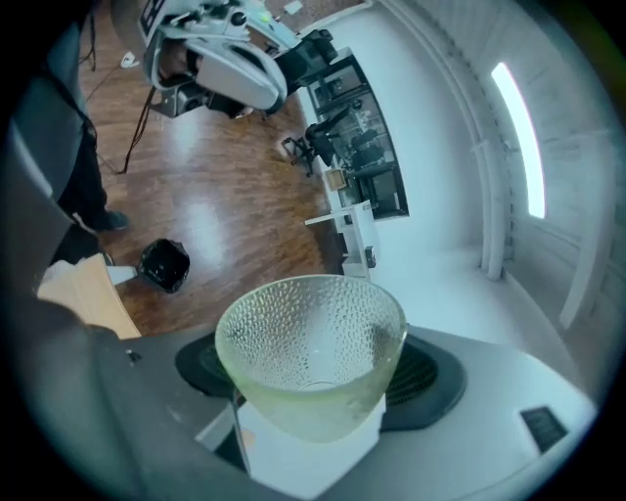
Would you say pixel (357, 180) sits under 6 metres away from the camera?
yep
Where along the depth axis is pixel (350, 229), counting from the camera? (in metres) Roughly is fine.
~2.7 metres
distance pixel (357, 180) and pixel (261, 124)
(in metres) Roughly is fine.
~1.8 metres
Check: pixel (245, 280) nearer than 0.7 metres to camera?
nope
